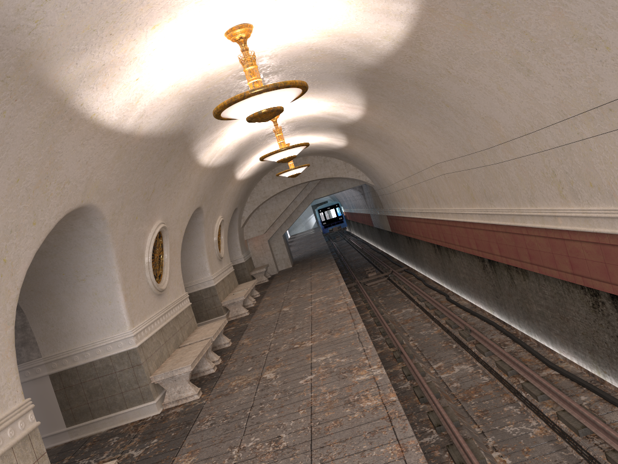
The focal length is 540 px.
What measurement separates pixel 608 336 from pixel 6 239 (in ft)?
20.6

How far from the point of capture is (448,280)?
44.9ft

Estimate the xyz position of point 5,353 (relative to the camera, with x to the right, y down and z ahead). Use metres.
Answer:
(-2.56, 1.03, 4.51)

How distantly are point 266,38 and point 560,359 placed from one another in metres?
5.87

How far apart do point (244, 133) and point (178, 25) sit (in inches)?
237

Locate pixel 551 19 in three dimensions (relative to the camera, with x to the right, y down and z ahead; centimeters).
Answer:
(182, -160, 403)

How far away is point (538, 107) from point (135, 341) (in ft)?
19.1

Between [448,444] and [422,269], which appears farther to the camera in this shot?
[422,269]

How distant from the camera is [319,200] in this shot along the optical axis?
58.9m

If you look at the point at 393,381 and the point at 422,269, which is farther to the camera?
the point at 422,269

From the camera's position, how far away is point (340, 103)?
982 cm

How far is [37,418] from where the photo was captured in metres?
7.44

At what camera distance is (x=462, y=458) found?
5.69 meters

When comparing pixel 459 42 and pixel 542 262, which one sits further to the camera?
pixel 542 262

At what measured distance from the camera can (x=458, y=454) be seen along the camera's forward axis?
5806mm

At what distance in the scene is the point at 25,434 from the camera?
4482mm

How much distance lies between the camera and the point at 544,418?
20.6 ft

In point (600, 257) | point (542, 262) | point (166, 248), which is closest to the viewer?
point (600, 257)

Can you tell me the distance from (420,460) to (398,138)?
7826 mm

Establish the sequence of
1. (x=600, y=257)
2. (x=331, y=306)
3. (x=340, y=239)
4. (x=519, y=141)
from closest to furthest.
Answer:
1. (x=600, y=257)
2. (x=519, y=141)
3. (x=331, y=306)
4. (x=340, y=239)

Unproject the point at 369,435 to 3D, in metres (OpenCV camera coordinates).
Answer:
(0.53, 1.80, 4.74)

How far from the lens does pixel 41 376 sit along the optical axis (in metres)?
7.40

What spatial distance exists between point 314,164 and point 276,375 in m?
13.1
